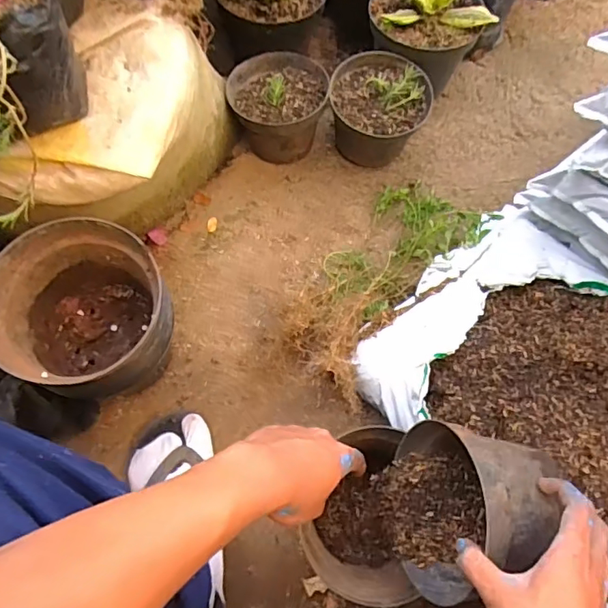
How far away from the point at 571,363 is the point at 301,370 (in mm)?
331

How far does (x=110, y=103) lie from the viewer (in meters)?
0.601

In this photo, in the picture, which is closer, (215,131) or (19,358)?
(19,358)

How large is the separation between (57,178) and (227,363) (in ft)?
1.013

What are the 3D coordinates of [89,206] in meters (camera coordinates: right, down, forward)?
(-0.245, -0.111, 0.618)

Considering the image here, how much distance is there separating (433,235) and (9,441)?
23.18 inches

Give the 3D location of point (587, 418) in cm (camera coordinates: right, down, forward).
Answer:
(31.4, 12.7, 59.2)

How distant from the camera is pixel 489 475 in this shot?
1.428ft

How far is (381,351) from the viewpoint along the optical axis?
682 millimetres

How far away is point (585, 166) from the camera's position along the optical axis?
0.638 metres

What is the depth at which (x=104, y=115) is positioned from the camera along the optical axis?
0.594 metres

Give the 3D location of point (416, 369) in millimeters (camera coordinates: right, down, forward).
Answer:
(137, 80, 653)

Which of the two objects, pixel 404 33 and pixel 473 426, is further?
pixel 404 33

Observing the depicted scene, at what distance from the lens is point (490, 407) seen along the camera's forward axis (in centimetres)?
61.1

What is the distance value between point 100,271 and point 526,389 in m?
0.524

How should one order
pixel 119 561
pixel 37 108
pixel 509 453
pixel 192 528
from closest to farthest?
1. pixel 119 561
2. pixel 192 528
3. pixel 509 453
4. pixel 37 108

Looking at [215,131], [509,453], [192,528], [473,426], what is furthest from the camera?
[215,131]

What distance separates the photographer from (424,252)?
765mm

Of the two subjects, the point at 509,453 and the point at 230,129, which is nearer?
the point at 509,453

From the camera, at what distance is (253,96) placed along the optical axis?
0.787 metres

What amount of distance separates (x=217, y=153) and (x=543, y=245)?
47.3 centimetres

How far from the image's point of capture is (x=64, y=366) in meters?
0.627

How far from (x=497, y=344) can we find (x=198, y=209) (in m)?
0.466
